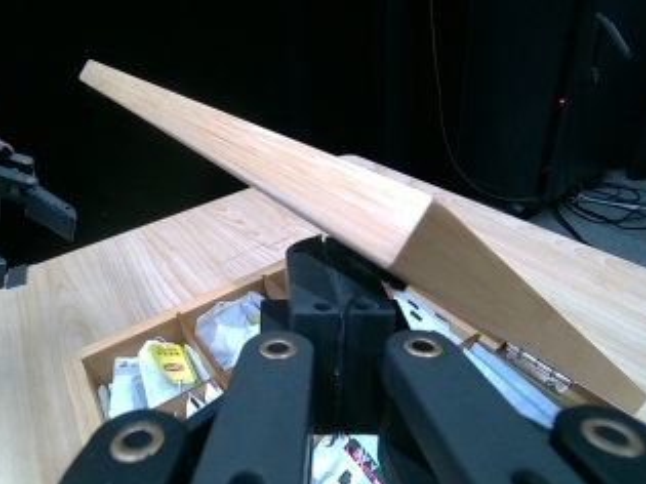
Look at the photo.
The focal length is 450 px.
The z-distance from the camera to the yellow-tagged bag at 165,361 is 28 centimetres.
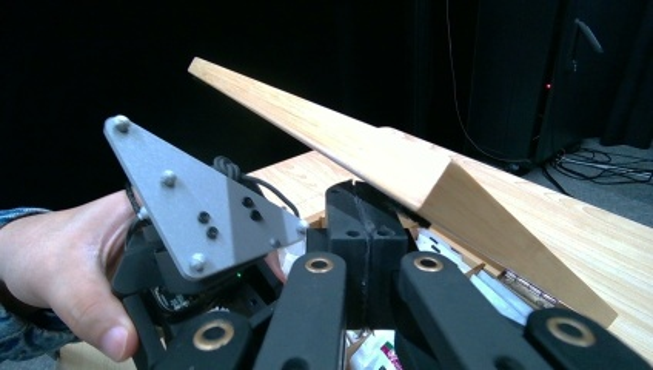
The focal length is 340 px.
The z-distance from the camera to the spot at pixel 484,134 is 168 centimetres.
